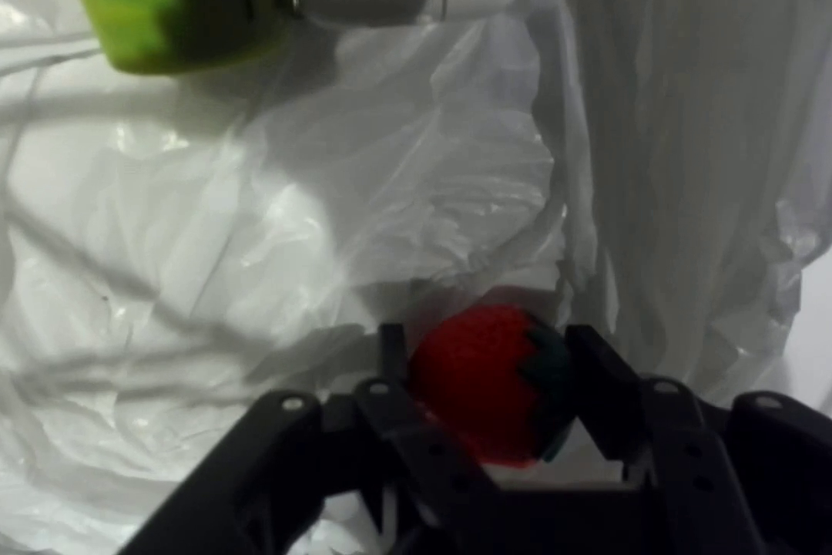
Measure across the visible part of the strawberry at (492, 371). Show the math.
Actual size ≈ 4.3 cm
Edge pixels: (443, 321), (562, 441)
Size in the image = √((562 - 443)² + (441 - 321)²) = 169 px
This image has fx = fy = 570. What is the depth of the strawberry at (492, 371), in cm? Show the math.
Distance = focal length × actual size / size in the image = 570 × 4.3 / 169 = 14.5 cm
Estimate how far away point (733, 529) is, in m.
0.076
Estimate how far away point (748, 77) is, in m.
0.135
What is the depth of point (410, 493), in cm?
9.0
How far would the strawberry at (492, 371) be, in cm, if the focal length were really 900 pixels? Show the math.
Distance = focal length × actual size / size in the image = 900 × 4.3 / 169 = 22.9 cm
